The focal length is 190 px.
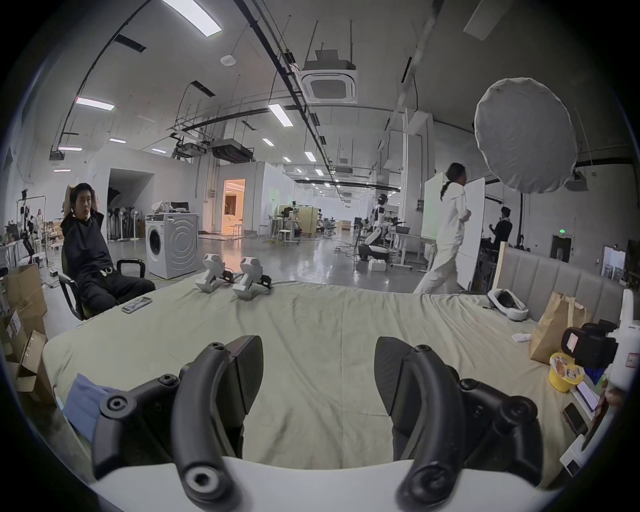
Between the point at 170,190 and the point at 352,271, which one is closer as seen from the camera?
the point at 352,271

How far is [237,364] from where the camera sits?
0.074 meters

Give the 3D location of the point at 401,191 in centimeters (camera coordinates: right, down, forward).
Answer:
(267.8, -216.6, 561.3)

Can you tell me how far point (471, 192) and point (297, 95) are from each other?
13.455ft

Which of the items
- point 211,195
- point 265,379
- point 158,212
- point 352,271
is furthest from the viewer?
point 211,195

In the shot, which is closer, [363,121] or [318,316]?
[318,316]

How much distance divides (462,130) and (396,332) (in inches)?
310.81

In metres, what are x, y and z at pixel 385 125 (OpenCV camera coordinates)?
(2.298, -4.617, 5.344)

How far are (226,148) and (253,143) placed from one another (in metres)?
1.280

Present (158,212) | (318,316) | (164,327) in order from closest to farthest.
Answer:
(164,327) → (318,316) → (158,212)

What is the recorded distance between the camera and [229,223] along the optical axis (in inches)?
267.98

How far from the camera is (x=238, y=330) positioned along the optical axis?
0.536 m

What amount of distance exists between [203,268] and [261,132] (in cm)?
610.9

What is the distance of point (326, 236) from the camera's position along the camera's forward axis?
22.956 ft

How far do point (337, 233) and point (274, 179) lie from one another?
3311 mm

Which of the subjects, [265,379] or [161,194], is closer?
[265,379]

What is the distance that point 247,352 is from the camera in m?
0.086

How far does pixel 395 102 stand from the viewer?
4130 millimetres

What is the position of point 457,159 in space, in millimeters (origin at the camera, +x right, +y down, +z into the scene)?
(5109, -3632, 5176)

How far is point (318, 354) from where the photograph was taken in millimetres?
472

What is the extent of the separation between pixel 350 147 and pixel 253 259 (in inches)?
304.61

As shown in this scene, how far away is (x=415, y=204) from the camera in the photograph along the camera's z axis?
5211mm

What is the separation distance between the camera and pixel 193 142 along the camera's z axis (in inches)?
199.97
